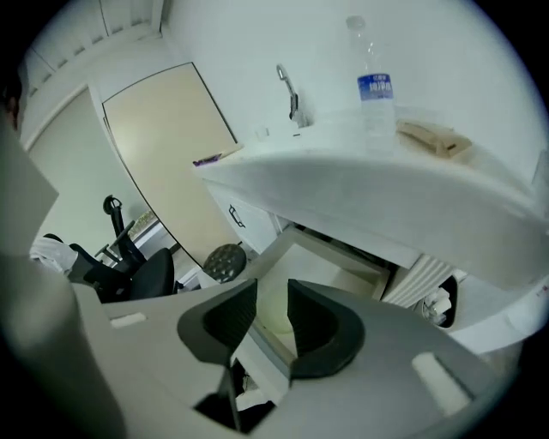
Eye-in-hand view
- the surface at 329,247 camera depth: 26.5 cm
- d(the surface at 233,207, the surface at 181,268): 158.7 cm
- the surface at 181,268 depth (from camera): 148.0 cm
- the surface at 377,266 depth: 19.5 cm
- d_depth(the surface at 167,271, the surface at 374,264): 44.9 cm
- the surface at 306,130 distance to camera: 46.6 cm
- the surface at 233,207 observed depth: 56.9 cm
